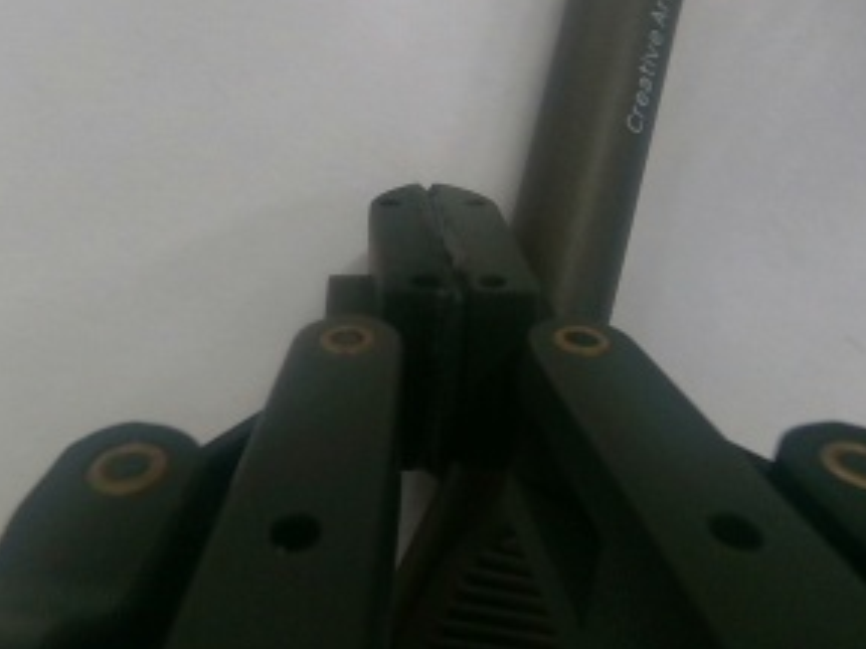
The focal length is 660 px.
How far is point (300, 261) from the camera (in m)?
0.109
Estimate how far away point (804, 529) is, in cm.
5.4
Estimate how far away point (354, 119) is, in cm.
11.2
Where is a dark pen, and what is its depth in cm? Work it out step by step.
Position in the image: (601, 137)
Edges: (543, 110), (651, 135)
Apparent size = sqrt((651 - 543)^2 + (135 - 110)^2) = 111 px
True size: about 1.7 cm
Depth = focal length * true size / apparent size = 660 * 1.7 / 111 = 10.1 cm
